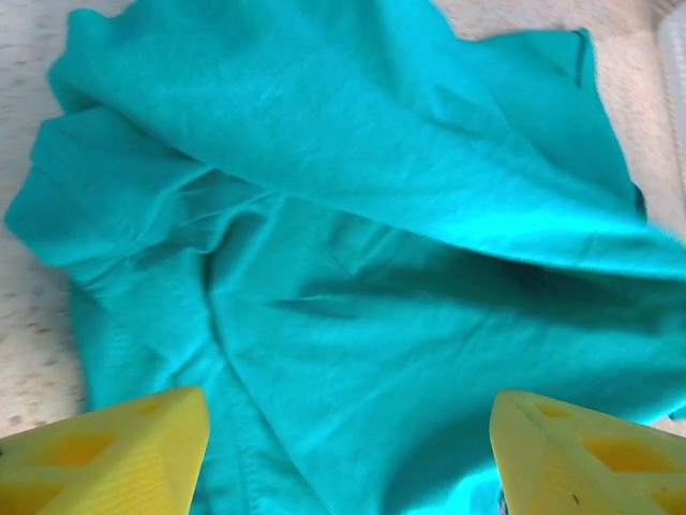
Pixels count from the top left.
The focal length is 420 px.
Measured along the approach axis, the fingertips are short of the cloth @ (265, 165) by 7 centimeters.
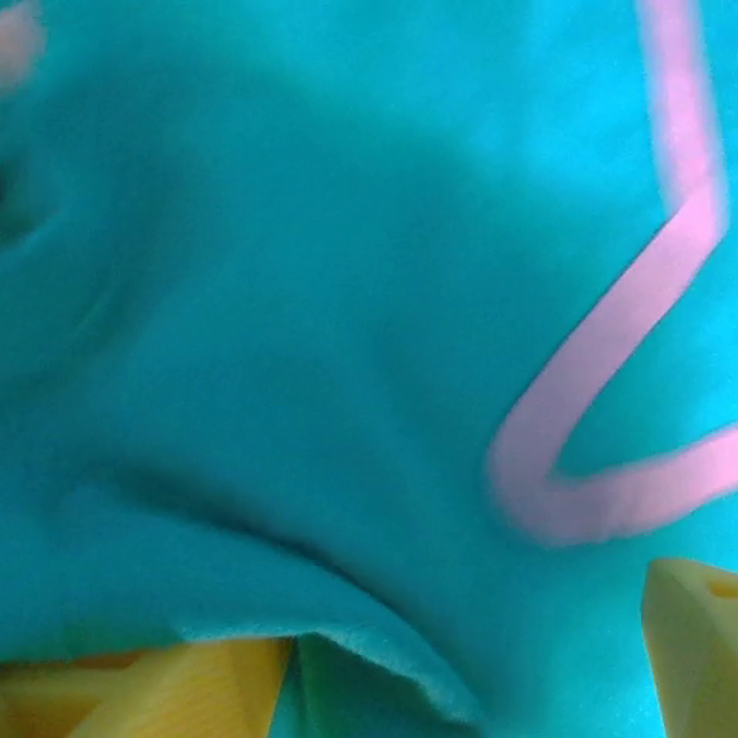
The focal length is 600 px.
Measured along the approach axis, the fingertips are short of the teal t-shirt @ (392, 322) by 2 centimeters.
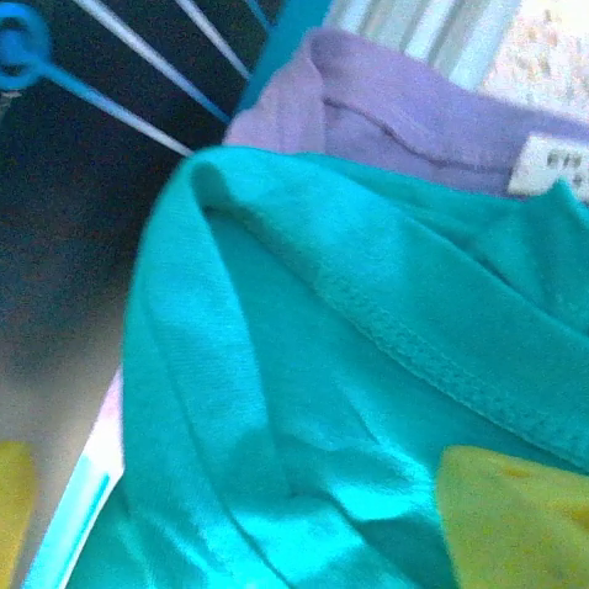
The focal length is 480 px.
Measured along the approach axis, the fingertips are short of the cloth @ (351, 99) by 8 centimeters.
